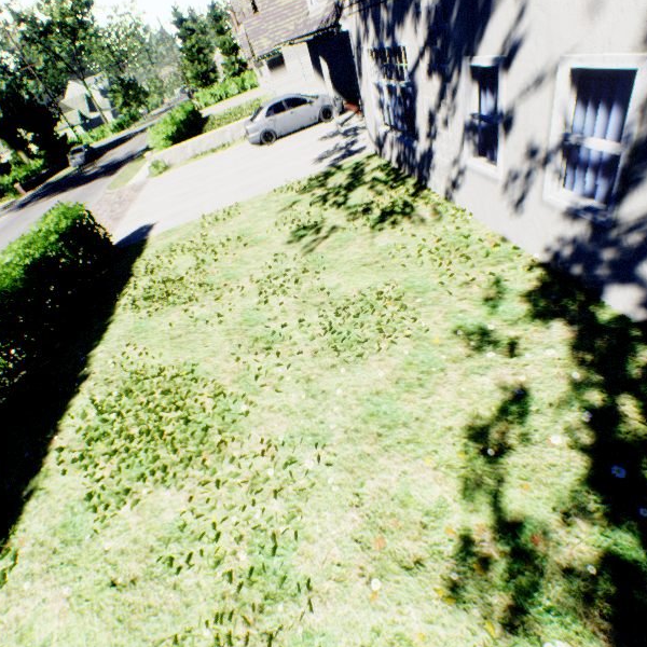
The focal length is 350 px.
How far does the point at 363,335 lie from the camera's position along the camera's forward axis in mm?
5156

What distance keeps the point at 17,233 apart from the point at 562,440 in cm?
2582

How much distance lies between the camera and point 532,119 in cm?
443

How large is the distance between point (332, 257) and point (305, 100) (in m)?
12.7

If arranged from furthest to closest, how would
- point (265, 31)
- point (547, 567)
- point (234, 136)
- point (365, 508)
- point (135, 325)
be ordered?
point (265, 31) → point (234, 136) → point (135, 325) → point (365, 508) → point (547, 567)

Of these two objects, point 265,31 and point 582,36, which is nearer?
point 582,36

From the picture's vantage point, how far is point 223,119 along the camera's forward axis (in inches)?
1194

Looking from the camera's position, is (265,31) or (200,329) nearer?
(200,329)

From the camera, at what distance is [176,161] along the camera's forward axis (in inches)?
819

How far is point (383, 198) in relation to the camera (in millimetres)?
8516

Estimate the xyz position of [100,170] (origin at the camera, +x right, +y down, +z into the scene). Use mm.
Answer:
(-19018, -13015, 29088)

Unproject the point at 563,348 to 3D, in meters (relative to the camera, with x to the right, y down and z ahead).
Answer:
(2.78, 0.29, 4.06)

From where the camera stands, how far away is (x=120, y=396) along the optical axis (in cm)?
571

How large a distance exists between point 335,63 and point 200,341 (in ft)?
60.4

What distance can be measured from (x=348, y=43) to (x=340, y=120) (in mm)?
3087

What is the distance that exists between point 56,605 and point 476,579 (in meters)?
4.12

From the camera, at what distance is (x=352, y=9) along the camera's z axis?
8.77 metres

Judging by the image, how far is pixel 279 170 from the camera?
1298 centimetres

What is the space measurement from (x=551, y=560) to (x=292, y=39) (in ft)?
68.2

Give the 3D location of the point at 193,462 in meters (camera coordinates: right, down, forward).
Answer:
(-1.65, 1.76, 4.35)

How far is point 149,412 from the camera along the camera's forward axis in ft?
17.2

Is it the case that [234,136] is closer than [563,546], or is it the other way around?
[563,546]

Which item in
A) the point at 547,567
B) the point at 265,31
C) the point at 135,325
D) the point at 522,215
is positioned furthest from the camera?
the point at 265,31
